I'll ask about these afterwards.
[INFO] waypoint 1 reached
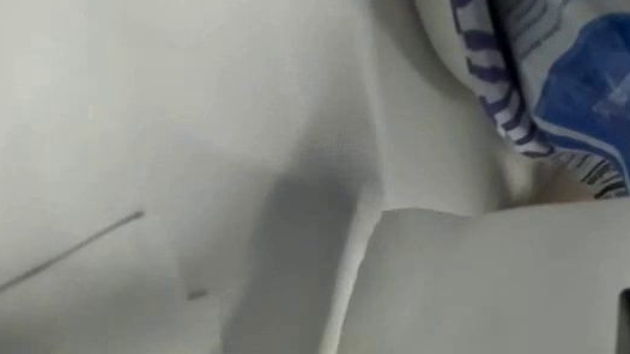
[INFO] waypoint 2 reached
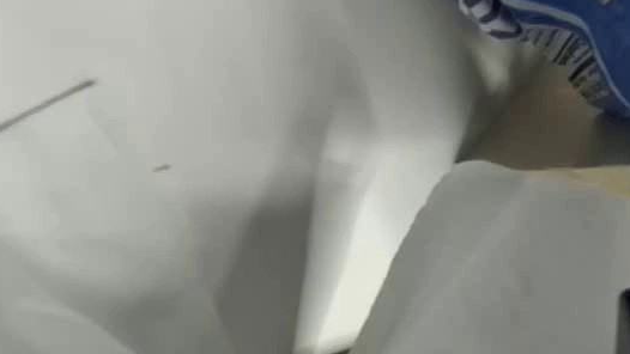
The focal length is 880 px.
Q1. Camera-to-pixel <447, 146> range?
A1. 321 millimetres.

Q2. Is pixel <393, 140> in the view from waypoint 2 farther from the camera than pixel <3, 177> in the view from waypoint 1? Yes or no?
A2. Yes.

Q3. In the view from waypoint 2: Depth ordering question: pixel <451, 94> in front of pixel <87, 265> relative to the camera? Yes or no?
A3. No.

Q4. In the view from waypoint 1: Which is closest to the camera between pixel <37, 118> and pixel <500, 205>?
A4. Pixel <37, 118>.

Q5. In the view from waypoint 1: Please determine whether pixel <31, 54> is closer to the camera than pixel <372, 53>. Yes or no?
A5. Yes.

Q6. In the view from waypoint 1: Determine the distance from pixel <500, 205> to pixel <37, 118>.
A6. 208 millimetres.

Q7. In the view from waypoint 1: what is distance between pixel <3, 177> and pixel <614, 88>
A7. 143 millimetres.

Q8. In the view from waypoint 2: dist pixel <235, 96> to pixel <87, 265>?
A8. 61 millimetres.

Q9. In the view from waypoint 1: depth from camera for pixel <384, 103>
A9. 272 millimetres.

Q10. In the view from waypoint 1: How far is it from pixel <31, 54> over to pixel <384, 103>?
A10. 122 millimetres.

